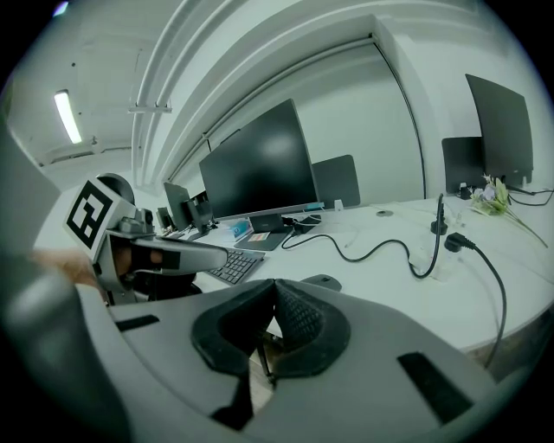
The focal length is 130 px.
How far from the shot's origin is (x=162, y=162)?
1811 mm

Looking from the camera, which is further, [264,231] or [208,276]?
[264,231]

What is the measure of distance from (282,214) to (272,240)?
0.928ft

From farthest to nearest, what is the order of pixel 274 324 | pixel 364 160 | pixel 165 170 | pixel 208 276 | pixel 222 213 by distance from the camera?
1. pixel 165 170
2. pixel 364 160
3. pixel 222 213
4. pixel 208 276
5. pixel 274 324

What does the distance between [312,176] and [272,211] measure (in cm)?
17.8

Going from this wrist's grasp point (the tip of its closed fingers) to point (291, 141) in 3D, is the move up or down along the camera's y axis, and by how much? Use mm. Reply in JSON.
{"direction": "up", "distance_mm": 263}

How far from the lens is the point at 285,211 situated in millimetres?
412

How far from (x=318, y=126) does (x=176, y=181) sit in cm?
271.5

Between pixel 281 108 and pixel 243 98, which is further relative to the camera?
pixel 243 98

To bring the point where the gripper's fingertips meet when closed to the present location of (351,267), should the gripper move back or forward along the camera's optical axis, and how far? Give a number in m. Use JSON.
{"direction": "forward", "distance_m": 0.144}

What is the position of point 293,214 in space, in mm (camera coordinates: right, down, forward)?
(94, -19, 740)

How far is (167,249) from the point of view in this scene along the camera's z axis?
101mm

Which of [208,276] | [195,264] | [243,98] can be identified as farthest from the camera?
[243,98]

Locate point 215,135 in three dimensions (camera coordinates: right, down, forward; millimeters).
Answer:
(-667, -905, 1226)

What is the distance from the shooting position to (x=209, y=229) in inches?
41.61

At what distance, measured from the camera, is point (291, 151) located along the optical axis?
34.0 cm

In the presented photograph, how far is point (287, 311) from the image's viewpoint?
3.17 inches

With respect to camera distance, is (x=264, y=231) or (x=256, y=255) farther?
(x=264, y=231)

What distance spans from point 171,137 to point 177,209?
1353mm

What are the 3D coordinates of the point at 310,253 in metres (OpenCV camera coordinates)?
(0.095, 0.103, 0.352)

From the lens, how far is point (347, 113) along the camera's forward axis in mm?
610

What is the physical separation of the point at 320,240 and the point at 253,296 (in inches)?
14.46

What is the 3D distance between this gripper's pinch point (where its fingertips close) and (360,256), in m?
0.266

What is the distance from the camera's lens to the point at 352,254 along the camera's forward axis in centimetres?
28.7

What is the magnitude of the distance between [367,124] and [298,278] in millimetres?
893

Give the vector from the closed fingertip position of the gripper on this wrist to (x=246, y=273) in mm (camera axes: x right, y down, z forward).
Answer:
(-72, 95, 214)

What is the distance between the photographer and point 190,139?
1.281 metres
